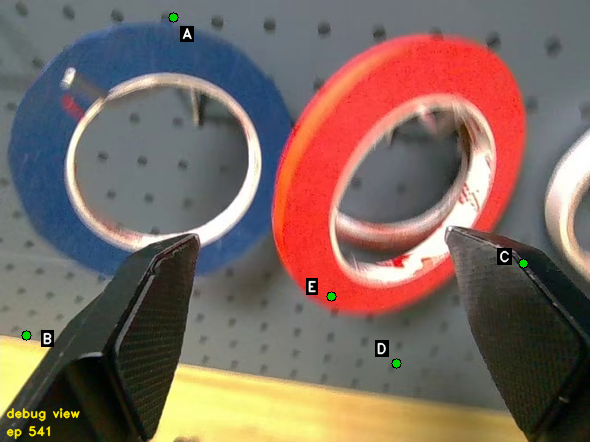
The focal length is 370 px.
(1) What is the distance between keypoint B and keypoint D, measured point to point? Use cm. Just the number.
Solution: 30.1
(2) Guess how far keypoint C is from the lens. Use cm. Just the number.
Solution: 7.3
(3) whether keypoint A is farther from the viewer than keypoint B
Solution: Nope
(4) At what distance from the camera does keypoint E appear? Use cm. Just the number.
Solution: 16.1
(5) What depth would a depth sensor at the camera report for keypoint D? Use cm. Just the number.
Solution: 26.4
